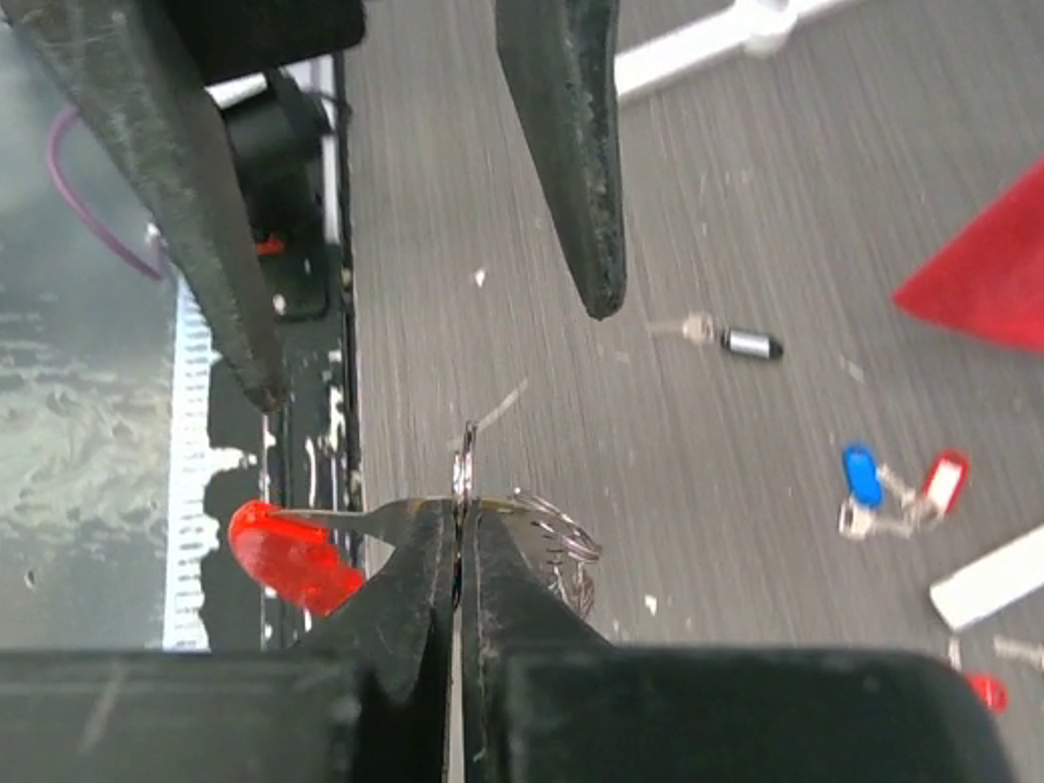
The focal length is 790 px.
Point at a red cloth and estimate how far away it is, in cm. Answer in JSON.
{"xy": [1028, 276], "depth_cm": 40.8}
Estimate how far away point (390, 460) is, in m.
0.570
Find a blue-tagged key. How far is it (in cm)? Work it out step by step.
Location: (858, 460)
Opposite edges: (856, 445), (869, 506)
Size in pixels = sqrt((869 - 856)**2 + (506 - 445)**2) = 62 px
True size ~ 4.4 cm
Depth = focal length * true size / size in pixels = 790 * 4.4 / 62 = 56.1 cm
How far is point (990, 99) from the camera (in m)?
0.685
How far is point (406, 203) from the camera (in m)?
0.651
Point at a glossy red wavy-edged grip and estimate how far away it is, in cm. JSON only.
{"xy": [266, 555], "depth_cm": 18.9}
